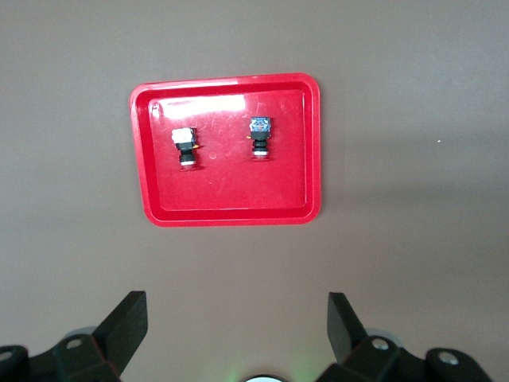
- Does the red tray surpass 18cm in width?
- Yep
